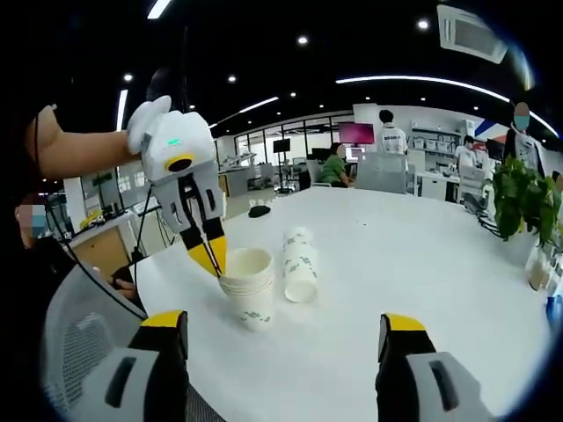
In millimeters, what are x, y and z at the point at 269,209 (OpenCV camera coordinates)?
(-55, -68, 790)

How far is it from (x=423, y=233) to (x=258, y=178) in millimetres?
5207

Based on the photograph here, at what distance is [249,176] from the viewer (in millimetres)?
5261

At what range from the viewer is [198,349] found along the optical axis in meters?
0.206

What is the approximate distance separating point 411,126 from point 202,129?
5.187 metres

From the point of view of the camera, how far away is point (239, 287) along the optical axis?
20.5cm

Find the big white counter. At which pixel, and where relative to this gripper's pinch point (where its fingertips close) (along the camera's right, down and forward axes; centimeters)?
[413, 263], offset (29.1, 3.1, 21.5)

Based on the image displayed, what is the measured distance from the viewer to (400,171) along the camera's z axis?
128.7 cm

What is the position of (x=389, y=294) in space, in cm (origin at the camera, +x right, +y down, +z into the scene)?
(19.1, 12.3, 27.7)

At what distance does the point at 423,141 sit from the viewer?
3195 mm

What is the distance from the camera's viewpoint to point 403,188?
1281 millimetres

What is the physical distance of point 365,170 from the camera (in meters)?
1.488

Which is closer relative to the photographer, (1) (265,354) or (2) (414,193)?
(1) (265,354)

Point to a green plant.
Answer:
(522, 206)

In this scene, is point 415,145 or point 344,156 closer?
point 344,156

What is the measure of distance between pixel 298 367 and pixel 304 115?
6102mm

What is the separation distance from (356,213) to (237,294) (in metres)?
0.609

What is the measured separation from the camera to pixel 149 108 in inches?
4.34

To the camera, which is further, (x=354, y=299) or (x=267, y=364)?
(x=354, y=299)
